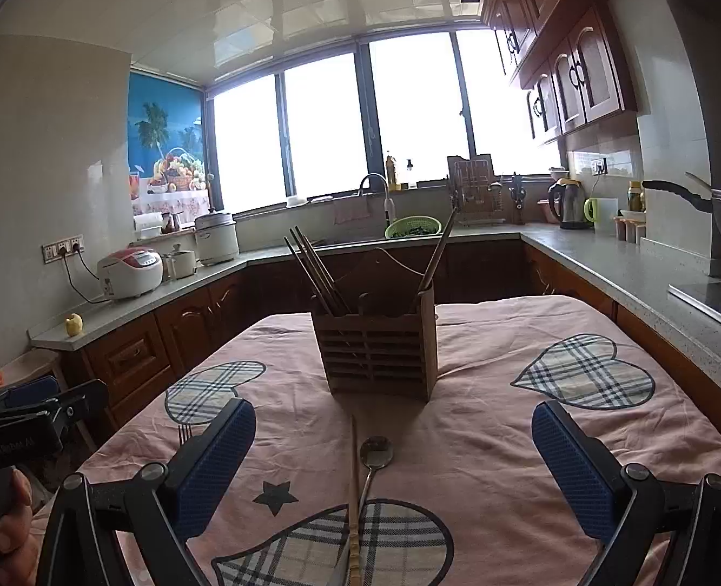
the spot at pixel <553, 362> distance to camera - 38.3 centimetres.
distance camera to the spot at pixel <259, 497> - 25.3 centimetres.
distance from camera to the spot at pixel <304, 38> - 175.4 centimetres.
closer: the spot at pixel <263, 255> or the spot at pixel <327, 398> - The spot at pixel <327, 398>.
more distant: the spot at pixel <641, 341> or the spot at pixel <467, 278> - The spot at pixel <467, 278>.
